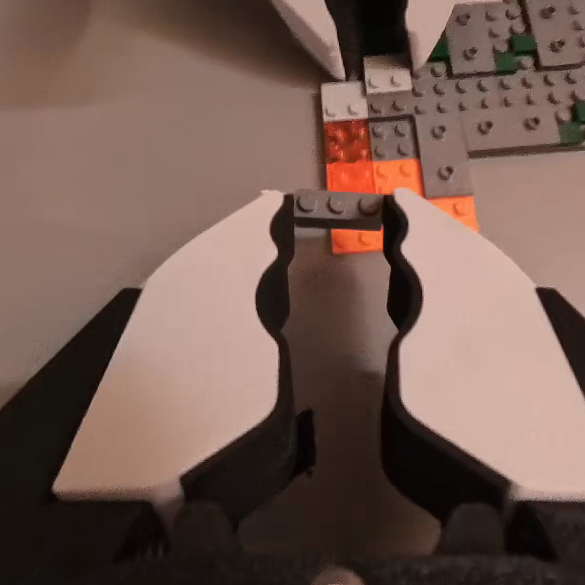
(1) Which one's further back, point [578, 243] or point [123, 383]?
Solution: Point [578, 243], by depth.
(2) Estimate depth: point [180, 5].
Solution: I'd say 21.0 cm.
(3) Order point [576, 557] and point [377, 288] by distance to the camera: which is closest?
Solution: Point [576, 557] is closest.
